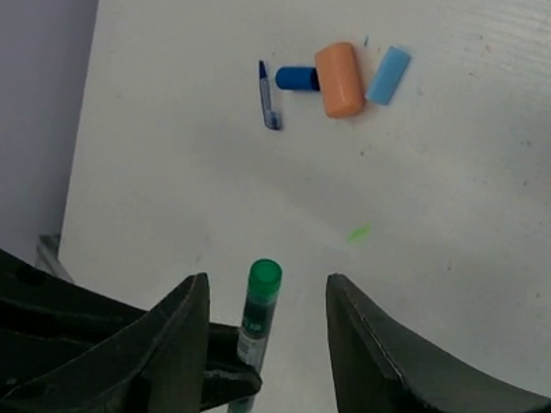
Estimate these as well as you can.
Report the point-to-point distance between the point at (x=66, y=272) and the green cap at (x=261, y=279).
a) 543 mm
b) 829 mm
a
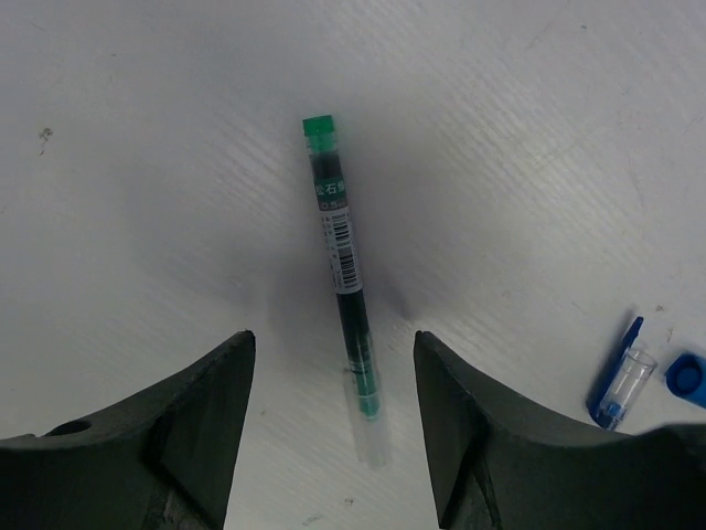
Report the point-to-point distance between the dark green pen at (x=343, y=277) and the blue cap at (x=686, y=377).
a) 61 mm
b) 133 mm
b
